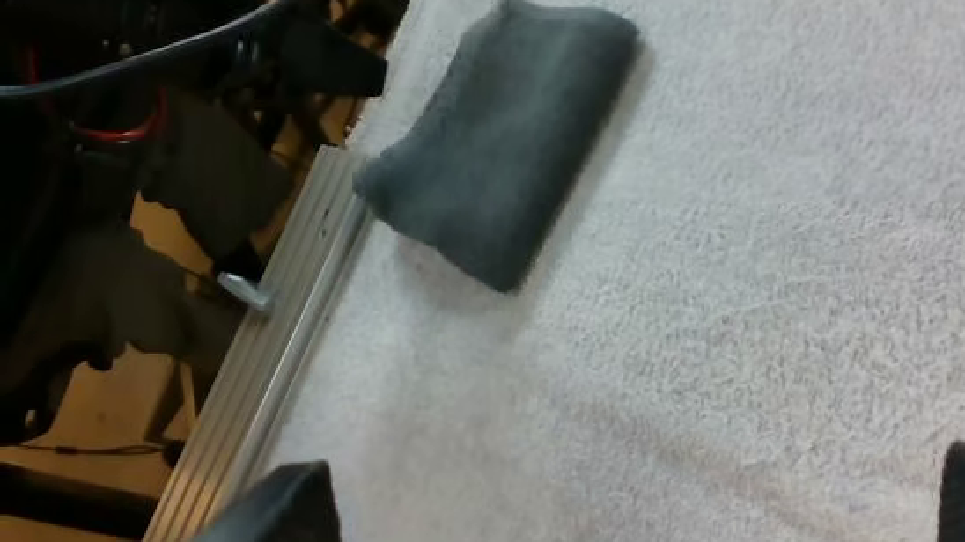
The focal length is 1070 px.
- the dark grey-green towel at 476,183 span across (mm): 145
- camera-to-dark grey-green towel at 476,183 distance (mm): 560
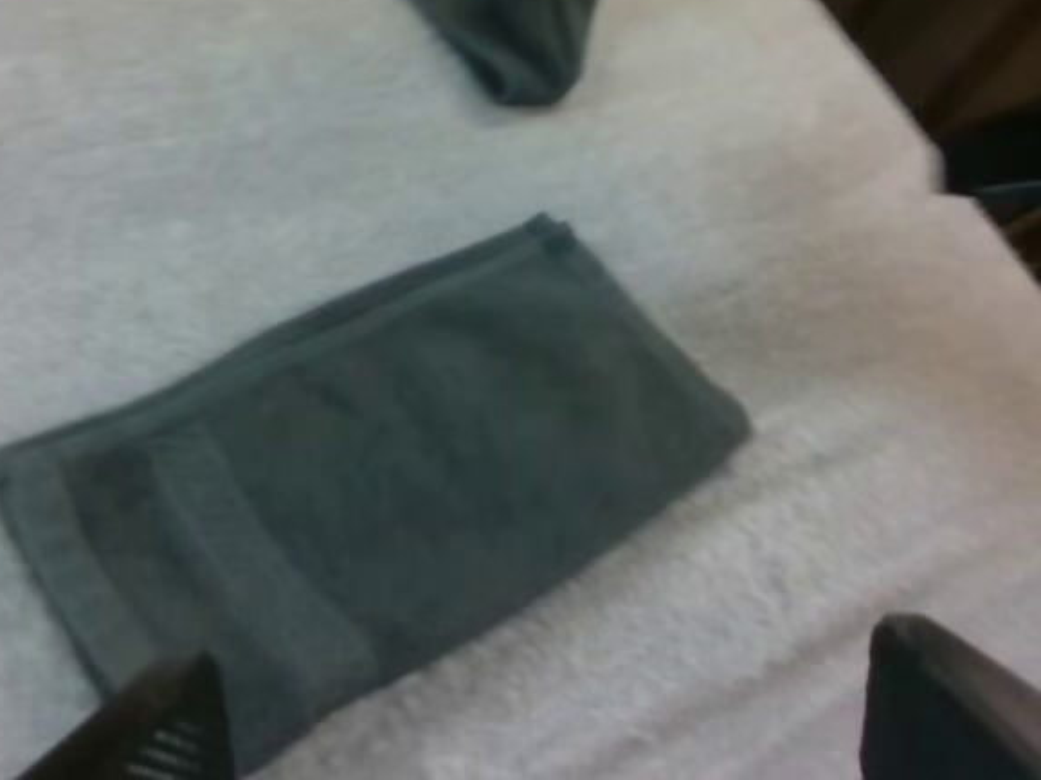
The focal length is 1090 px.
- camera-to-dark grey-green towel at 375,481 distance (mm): 369
